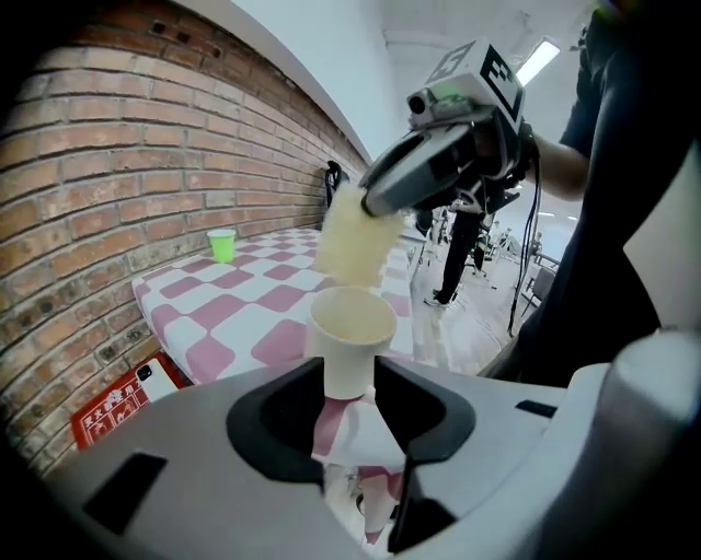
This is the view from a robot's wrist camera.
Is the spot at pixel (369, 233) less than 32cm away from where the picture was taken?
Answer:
Yes.
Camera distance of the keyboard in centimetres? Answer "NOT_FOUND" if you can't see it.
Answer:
NOT_FOUND
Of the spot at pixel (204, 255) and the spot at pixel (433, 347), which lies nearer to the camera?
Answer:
Out of the spot at pixel (204, 255) and the spot at pixel (433, 347), closest to the camera is the spot at pixel (204, 255).
